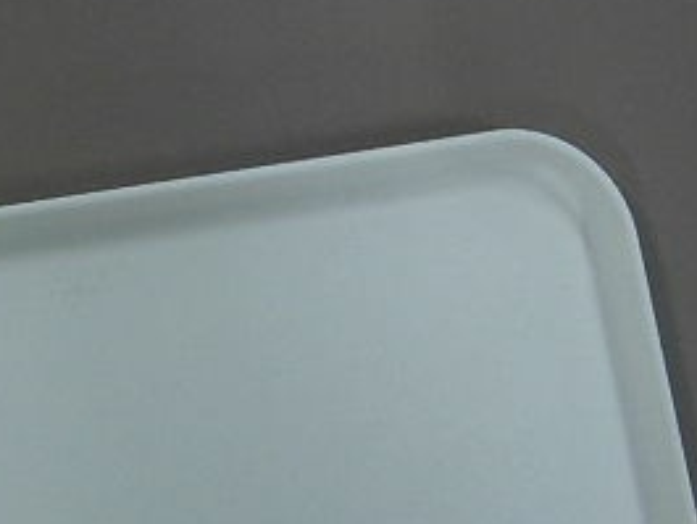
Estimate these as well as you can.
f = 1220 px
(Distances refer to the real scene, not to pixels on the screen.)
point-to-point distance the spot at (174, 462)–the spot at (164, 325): 0.034 meters
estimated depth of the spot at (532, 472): 0.329 meters
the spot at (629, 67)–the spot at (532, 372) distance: 0.092 meters
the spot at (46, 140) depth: 0.307 meters
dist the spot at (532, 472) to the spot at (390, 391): 0.044 meters
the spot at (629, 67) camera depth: 0.350 meters
